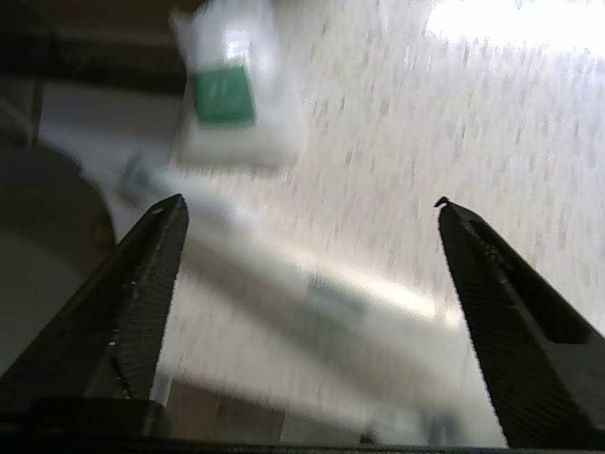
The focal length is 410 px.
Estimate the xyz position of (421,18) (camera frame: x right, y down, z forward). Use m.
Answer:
(0.059, -0.103, 0.207)

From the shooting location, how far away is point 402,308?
0.600 ft

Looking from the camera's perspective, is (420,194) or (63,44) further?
(63,44)

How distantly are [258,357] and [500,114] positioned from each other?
0.165 metres

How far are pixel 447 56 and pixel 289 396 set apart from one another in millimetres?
183

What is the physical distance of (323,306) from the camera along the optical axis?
19.7 centimetres

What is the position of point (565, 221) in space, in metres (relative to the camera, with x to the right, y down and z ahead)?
(0.117, -0.003, 0.187)

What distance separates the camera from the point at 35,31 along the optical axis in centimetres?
55.4

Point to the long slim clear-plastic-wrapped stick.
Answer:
[317,297]

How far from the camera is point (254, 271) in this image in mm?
206

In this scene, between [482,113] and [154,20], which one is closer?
[482,113]

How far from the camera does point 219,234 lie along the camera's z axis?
19.9cm

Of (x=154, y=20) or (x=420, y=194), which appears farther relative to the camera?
(x=154, y=20)

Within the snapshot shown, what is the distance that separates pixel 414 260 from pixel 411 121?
68mm

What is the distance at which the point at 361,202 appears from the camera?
0.203 meters

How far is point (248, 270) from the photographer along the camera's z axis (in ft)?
0.680

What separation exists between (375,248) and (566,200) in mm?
87

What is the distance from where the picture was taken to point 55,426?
0.184 feet

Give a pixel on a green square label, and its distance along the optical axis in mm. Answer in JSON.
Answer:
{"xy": [230, 106], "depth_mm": 187}
